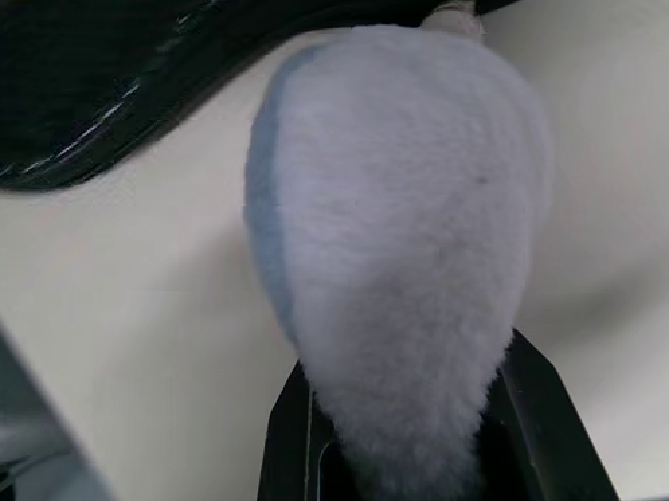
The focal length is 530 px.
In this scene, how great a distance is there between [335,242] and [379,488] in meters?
0.030

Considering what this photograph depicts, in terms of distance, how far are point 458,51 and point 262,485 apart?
58 mm

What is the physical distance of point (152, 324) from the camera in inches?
5.34

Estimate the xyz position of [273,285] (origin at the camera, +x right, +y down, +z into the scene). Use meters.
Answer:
(-0.007, 0.004, 0.062)

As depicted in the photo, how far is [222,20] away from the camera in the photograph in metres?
0.125

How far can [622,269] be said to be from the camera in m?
0.131

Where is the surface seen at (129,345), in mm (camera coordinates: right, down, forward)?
(-53, 25, 136)

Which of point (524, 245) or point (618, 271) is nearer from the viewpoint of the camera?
point (524, 245)

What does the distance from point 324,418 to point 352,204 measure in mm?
28

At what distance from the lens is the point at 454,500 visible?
0.060 m

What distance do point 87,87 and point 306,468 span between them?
10.9 cm

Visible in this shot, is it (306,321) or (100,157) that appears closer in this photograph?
(306,321)

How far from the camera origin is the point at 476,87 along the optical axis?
63 millimetres

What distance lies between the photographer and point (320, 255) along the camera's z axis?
5.8 centimetres

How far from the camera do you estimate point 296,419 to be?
0.068m

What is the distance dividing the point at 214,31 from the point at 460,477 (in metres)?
0.110

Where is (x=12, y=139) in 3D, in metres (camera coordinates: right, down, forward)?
(-0.079, -0.027, 0.131)

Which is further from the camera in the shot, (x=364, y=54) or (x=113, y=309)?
(x=113, y=309)

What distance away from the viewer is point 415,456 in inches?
2.35

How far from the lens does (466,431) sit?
0.197 feet

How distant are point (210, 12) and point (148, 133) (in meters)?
0.033
